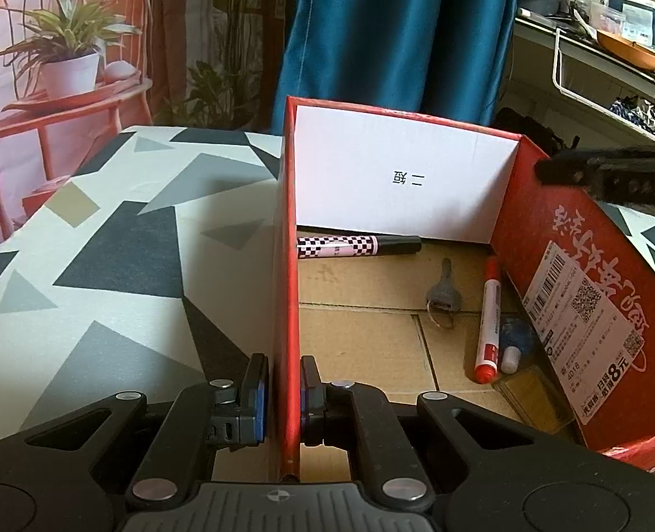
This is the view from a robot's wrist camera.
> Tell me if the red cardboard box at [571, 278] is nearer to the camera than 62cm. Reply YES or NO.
YES
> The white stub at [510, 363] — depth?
29.0cm
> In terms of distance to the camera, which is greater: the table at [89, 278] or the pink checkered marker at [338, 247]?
the pink checkered marker
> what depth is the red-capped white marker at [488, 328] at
31.1cm
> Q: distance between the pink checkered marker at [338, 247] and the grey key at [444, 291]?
9.8cm
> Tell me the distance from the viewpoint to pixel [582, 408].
23.7cm
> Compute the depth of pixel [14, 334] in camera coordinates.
24.4cm
